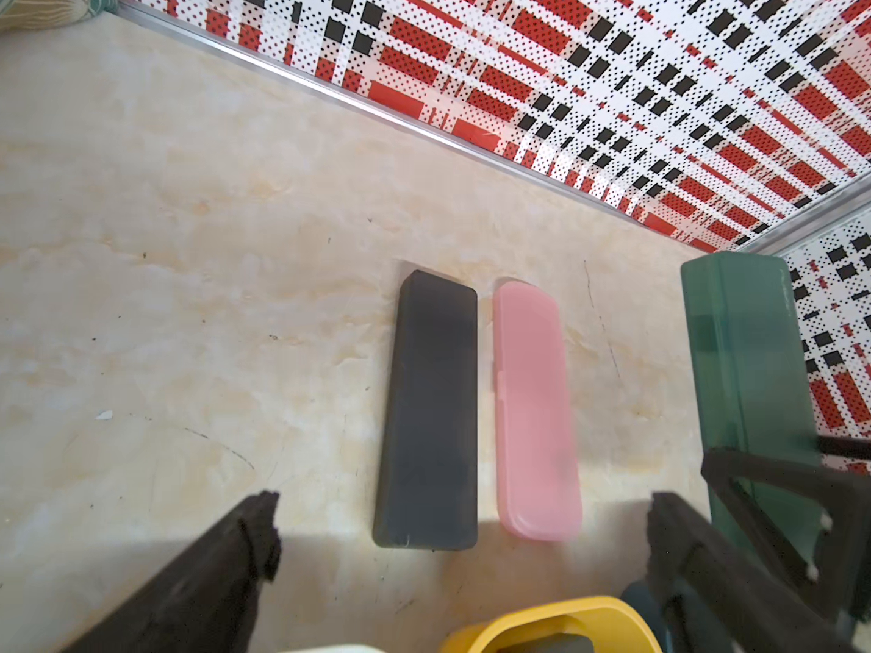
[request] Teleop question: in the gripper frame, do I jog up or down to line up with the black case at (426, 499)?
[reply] Move the gripper down.
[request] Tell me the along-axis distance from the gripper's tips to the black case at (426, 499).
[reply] About 12.2 cm, forward only.
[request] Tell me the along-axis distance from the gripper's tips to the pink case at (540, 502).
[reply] About 15.5 cm, forward only.
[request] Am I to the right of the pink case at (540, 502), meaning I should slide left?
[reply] no
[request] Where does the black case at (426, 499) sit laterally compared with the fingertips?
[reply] About 2.1 cm left, I think.
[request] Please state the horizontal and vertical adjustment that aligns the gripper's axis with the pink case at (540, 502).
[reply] You'd move 6.5 cm right and 20.4 cm down.
